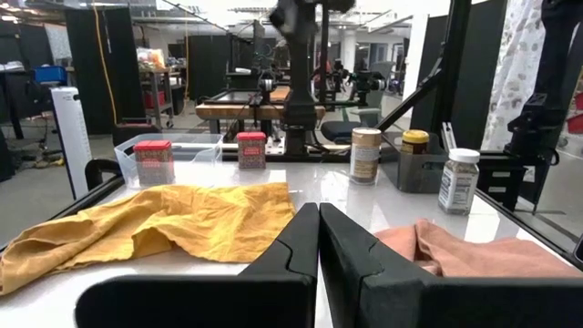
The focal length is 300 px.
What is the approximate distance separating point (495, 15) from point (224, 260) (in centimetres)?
330.1

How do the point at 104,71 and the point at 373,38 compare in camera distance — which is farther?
the point at 373,38

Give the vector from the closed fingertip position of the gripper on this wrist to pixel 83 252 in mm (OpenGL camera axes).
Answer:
(-283, -93, -269)

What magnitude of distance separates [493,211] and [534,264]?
0.201 m

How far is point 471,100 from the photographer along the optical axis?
113.93 inches

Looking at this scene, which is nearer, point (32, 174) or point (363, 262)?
point (363, 262)

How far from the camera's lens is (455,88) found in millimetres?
700

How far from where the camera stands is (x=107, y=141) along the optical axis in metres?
3.786

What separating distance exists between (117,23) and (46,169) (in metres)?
1.776

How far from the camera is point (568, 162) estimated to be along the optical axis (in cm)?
249.8

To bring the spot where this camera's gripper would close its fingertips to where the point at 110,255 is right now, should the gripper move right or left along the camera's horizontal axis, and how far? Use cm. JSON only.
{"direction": "left", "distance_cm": 24.5}

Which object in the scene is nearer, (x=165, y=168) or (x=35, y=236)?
(x=35, y=236)

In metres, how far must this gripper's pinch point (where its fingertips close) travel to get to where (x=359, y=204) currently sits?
0.449

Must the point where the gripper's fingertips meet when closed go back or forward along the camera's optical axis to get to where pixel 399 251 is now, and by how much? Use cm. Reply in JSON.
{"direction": "forward", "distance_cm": 25.3}

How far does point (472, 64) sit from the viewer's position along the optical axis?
278.1 cm

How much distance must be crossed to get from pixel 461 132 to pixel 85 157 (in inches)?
132.03

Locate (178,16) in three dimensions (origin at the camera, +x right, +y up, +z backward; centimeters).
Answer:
(-155.2, 203.1, -397.2)

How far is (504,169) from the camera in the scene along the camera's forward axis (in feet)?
2.473

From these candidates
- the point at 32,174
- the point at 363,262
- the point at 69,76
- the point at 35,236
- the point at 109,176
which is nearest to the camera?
the point at 363,262

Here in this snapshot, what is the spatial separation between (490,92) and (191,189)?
3.231 meters

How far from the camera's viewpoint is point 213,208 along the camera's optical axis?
1.584ft

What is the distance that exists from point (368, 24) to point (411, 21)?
544 millimetres

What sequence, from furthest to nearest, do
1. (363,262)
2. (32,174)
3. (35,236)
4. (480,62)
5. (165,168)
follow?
(32,174) → (480,62) → (165,168) → (35,236) → (363,262)

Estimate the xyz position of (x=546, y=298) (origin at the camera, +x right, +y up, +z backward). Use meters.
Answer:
(0.030, -0.016, -0.035)

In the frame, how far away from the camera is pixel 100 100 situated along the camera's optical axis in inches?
140.16

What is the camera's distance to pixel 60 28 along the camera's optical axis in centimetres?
381.8

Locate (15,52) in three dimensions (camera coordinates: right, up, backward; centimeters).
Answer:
(-325.0, 133.8, -343.1)
